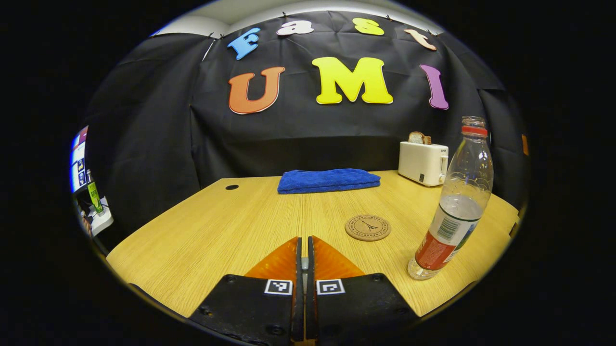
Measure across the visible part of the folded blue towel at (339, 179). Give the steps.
True size ≈ 33.4 cm
Endpoints: (279, 182), (380, 178)
Apparent size = √((380 - 279)² + (182 - 178)²) = 101 px
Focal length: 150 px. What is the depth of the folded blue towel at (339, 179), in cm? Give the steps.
Depth = focal length × true size / apparent size = 150 × 33.4 / 101 = 49.6 cm
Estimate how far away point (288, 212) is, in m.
0.347
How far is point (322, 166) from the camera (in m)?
0.641
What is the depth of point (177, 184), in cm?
58.2
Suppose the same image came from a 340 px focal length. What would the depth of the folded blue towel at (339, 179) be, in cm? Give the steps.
Depth = focal length × true size / apparent size = 340 × 33.4 / 101 = 112.4 cm
